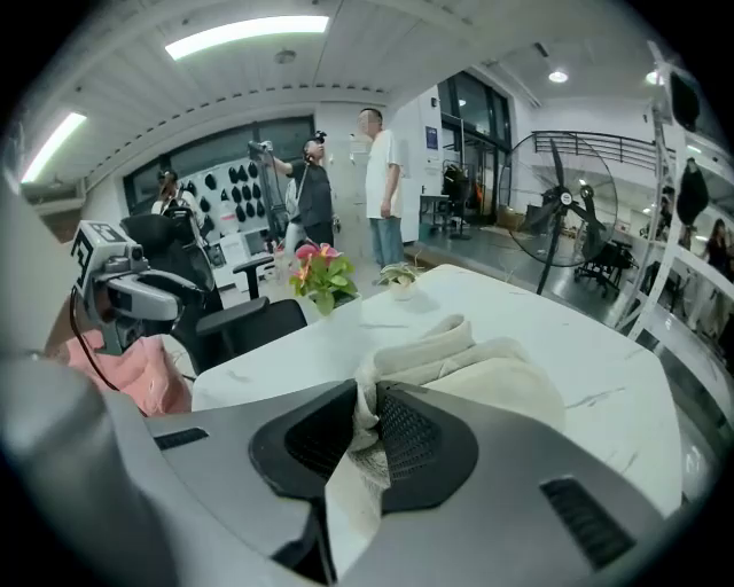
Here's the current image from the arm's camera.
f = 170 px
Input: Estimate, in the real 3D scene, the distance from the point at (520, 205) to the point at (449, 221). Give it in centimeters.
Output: About 328.4 cm, straight-line.
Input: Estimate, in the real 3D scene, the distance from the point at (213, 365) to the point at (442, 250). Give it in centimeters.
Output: About 260.8 cm, straight-line.
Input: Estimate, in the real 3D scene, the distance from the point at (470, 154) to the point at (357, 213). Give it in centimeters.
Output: About 371.3 cm, straight-line.
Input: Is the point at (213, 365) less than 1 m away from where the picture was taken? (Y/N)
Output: Y
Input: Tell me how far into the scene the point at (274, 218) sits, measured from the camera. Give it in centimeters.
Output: About 254.6 cm.
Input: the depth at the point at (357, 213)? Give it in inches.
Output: Roughly 93.5 in from the viewpoint.
